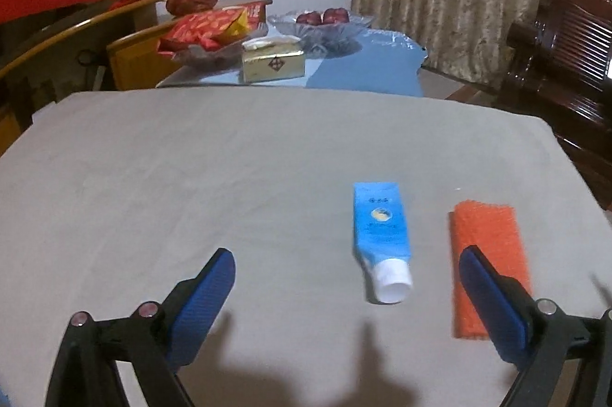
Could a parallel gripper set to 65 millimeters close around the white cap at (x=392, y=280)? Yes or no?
Yes

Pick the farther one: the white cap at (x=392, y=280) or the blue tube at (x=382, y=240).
Farther: the blue tube

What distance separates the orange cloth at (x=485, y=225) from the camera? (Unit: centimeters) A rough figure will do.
Around 23 centimeters.

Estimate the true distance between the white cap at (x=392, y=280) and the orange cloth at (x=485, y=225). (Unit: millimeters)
They're about 104 millimeters apart.

